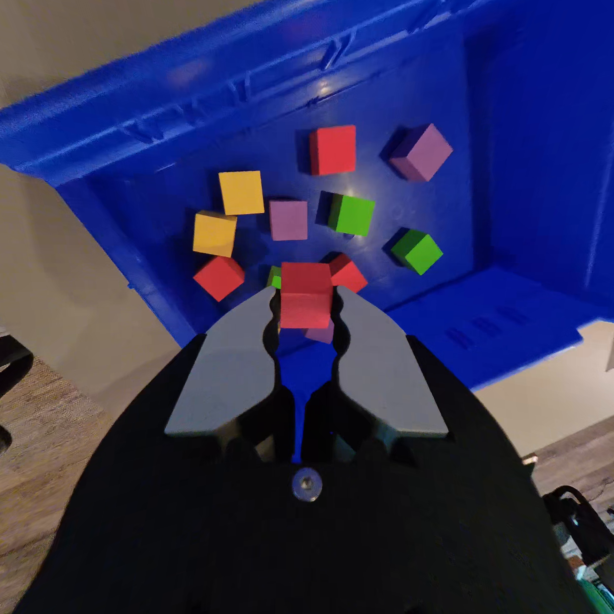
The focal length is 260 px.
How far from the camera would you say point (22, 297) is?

Somewhere near 19.1 cm.

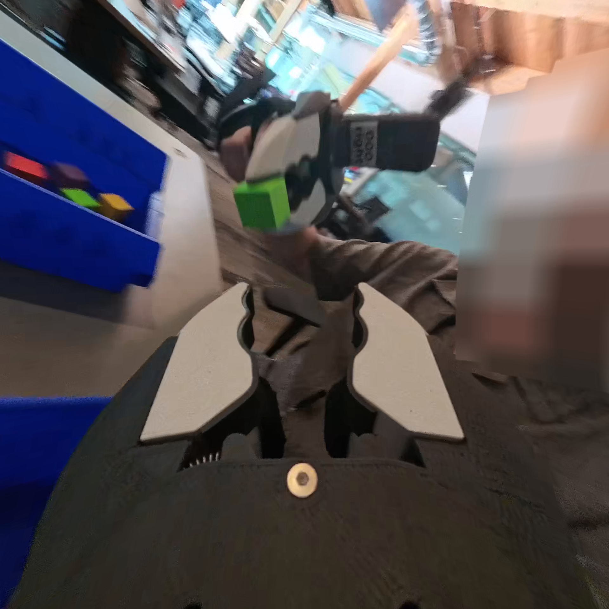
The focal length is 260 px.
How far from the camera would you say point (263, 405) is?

Somewhere near 40.5 cm.

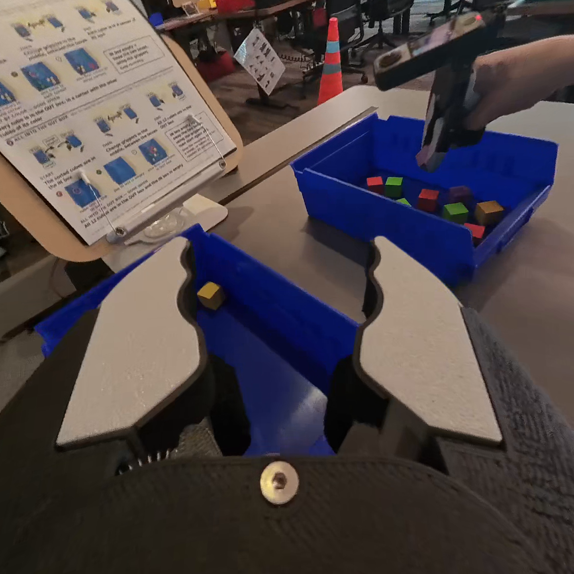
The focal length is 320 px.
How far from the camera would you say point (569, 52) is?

Somewhere near 29.2 cm.

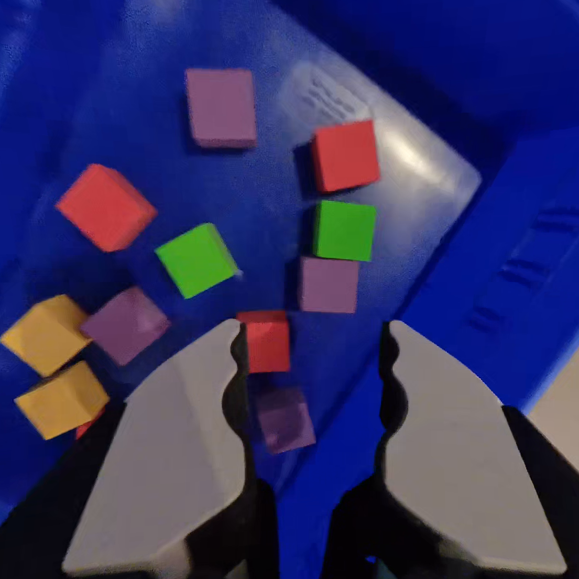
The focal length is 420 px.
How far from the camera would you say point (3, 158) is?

Somewhere near 17.7 cm.

